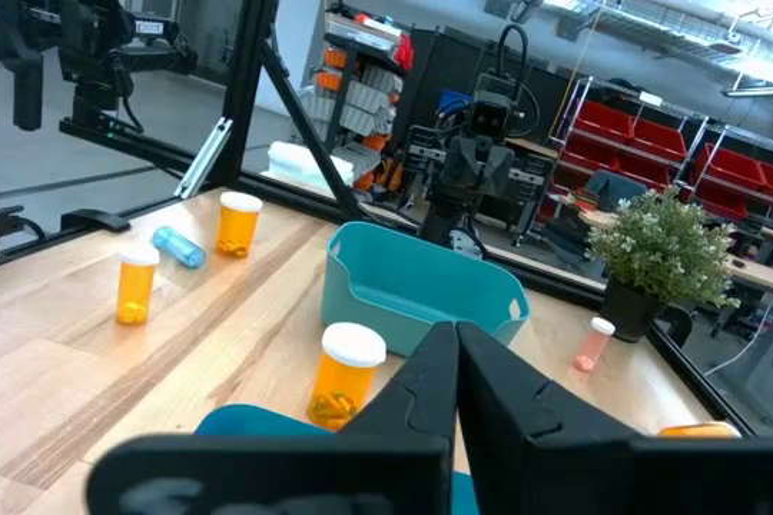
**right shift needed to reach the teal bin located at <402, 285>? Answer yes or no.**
No.

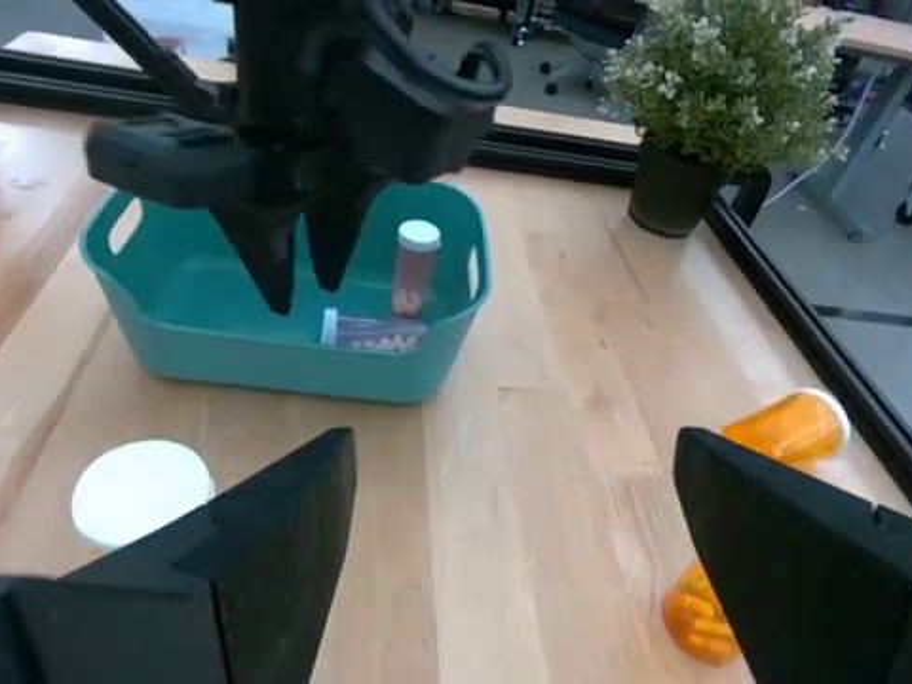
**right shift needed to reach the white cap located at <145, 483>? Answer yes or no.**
No.

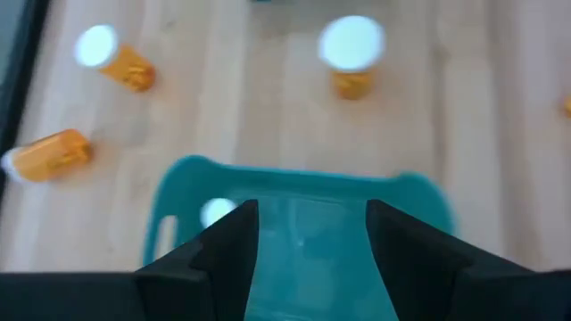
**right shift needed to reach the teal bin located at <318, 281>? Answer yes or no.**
Yes.

